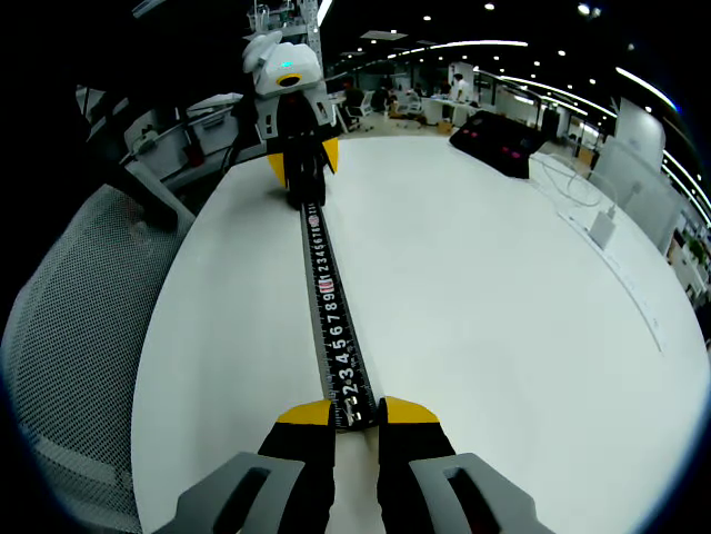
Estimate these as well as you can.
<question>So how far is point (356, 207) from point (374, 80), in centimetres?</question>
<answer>560.2</answer>
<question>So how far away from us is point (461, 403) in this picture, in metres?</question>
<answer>0.118</answer>
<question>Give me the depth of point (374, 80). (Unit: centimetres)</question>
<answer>375.2</answer>
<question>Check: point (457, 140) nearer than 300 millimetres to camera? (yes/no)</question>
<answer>no</answer>
